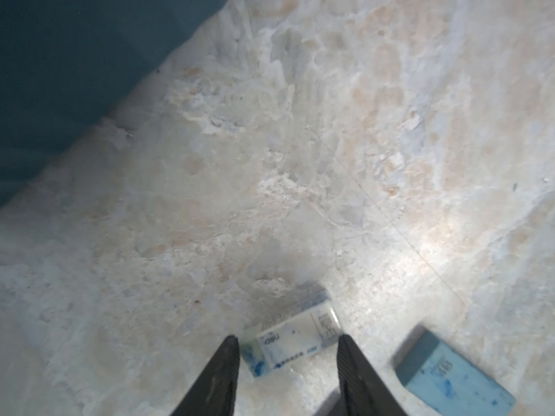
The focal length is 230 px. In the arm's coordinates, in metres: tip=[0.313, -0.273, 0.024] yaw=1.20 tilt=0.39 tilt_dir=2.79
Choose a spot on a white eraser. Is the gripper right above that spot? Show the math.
White eraser: at (296, 335)
Going straight down, the gripper lands at: (289, 343)
Offset right in the picture ≈ 0.003 m
Offset up in the picture ≈ 0.004 m
Picture right, in the arm's axes = (cos(yaw), sin(yaw)) = (cos(1.20), sin(1.20)) = (0.362, 0.932)
Picture up, in the arm's axes = (-sin(yaw), cos(yaw)) = (-0.932, 0.362)
Move = offset right * picture right + offset up * picture up = 0.003 * (0.362, 0.932) + 0.004 * (-0.932, 0.362) = (-0.003, 0.004) m
Target = tip + move = (0.313, -0.273) + (-0.003, 0.004) = (0.310, -0.269) m
Length of the move = sqrt((-0.003)^2 + 0.004^2) = 0.005 m
Lined up (within 0.02 m)? 0.005 < 0.02, so yes
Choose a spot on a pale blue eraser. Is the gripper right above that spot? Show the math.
Pale blue eraser: at (454, 374)
Going straight down, the gripper lands at: (289, 343)
Offset right in the picture ≈ 0.070 m
Offset up in the picture ≈ -0.016 m
Picture right, in the arm's axes = (cos(yaw), sin(yaw)) = (cos(1.20), sin(1.20)) = (0.362, 0.932)
Picture up, in the arm's axes = (-sin(yaw), cos(yaw)) = (-0.932, 0.362)
Move = offset right * picture right + offset up * picture up = 0.070 * (0.362, 0.932) + (-0.016) * (-0.932, 0.362) = (0.040, 0.059) m
Target = tip + move = (0.313, -0.273) + (0.040, 0.059) = (0.353, -0.214) m
Length of the move = sqrt(0.040^2 + 0.059^2) = 0.071 m
Lined up (within 0.02 m)? 0.071 >= 0.02, so no
